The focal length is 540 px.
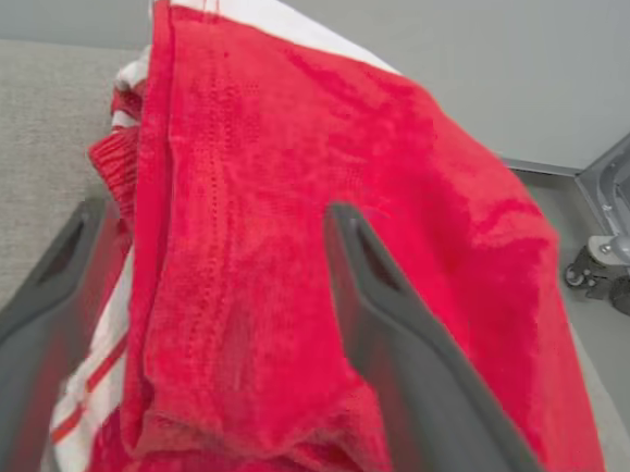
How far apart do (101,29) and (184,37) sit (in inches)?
17.10

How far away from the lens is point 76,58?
0.254 metres

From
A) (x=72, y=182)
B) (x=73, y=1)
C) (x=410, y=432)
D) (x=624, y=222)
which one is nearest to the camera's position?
(x=410, y=432)

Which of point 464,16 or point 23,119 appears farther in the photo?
point 464,16

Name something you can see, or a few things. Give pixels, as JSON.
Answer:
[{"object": "garment", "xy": [280, 161]}, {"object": "caster", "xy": [615, 290]}]

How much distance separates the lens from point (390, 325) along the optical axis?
0.083 meters

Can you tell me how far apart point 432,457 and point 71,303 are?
0.054 metres

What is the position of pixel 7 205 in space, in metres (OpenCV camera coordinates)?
(-0.118, -0.012, 0.190)

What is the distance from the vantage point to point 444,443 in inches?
2.76

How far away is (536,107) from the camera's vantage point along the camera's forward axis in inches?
31.68

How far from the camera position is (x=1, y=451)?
0.058 meters

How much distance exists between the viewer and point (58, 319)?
74 mm

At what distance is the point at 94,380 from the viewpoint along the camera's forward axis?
0.486 feet

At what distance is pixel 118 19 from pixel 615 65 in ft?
2.146

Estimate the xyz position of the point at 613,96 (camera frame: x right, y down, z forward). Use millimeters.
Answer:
(424, -204, 824)

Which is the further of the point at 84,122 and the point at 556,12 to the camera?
the point at 556,12

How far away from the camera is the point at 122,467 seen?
0.144 m

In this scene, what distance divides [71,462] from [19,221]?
0.094m
